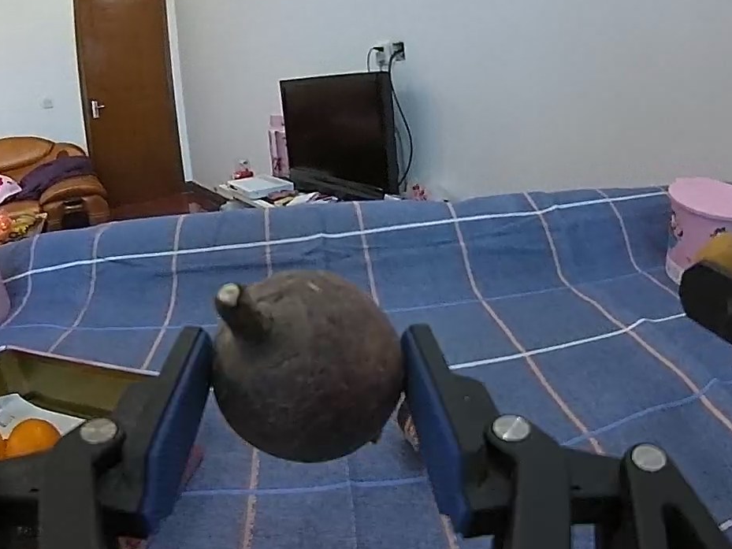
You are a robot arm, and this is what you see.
Input: Would the round dark brown fruit @ (307, 357) make it through a 0.78 inches-wide passage? Reply YES or NO.
Output: NO
Input: Measure the straight-line distance from the TV @ (338, 118) to the round dark brown fruit @ (307, 357).
Output: 72.3 inches
